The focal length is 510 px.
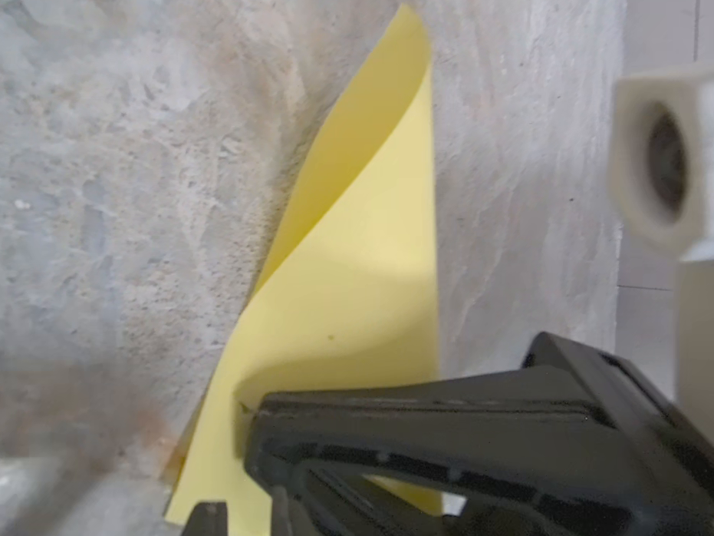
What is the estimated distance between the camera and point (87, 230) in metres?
0.087

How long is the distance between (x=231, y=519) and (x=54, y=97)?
0.101m

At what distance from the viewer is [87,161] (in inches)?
3.40

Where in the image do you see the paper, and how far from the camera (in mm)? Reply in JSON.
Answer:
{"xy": [367, 263], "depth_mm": 147}

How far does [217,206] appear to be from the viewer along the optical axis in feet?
0.371

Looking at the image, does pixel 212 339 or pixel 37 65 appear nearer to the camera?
pixel 37 65

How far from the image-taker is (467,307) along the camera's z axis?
0.237 meters

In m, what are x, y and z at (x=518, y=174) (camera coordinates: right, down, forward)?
(0.078, -0.045, 0.280)

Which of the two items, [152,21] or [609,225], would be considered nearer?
[152,21]

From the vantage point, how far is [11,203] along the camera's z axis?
2.98 inches

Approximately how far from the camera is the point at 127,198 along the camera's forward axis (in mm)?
94

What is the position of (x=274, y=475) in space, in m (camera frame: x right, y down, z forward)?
(-0.021, 0.047, 0.127)

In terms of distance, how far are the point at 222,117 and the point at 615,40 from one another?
0.437 m

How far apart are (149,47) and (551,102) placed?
27.6 centimetres

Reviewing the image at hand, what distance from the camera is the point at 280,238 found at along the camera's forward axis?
0.133 metres

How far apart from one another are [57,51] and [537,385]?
12.4cm

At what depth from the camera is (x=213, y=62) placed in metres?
0.109

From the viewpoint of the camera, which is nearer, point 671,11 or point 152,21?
point 152,21
